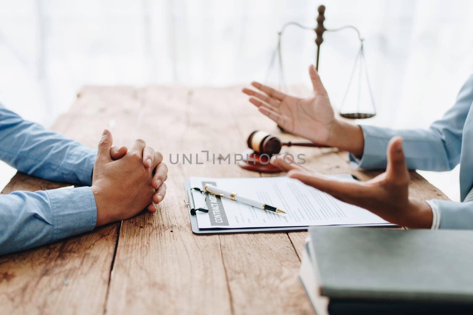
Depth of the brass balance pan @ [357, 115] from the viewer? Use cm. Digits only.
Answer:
120.1
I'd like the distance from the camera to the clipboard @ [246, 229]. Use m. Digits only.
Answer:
0.793
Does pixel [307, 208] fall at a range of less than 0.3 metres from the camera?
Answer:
No.
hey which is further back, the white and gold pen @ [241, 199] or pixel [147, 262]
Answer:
white and gold pen @ [241, 199]
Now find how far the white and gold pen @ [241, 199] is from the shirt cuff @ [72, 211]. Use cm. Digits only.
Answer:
24.3
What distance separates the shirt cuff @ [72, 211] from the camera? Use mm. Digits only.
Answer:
768
